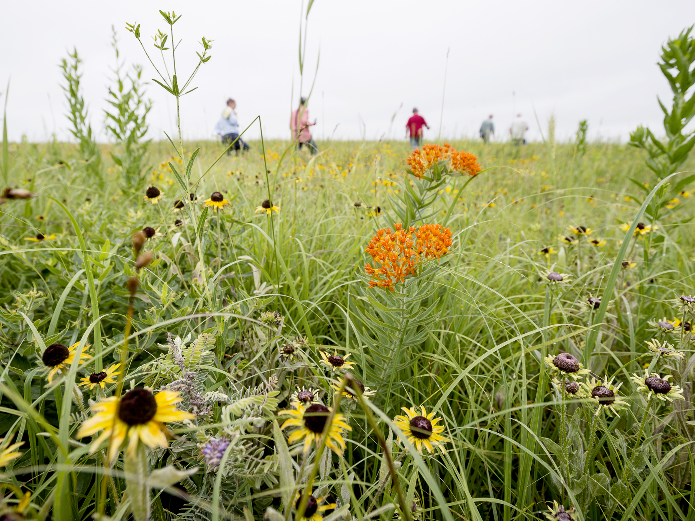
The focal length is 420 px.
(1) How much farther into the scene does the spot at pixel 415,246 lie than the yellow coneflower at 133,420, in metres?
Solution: 0.190 m
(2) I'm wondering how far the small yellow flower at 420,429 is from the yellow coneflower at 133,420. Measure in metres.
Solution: 0.231 m
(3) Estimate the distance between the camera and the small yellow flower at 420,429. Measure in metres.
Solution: 0.365 m
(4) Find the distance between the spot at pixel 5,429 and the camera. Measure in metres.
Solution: 0.447 m
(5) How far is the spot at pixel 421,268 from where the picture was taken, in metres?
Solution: 0.459 m
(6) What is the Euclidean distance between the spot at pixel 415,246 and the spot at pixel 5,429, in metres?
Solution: 0.478 m
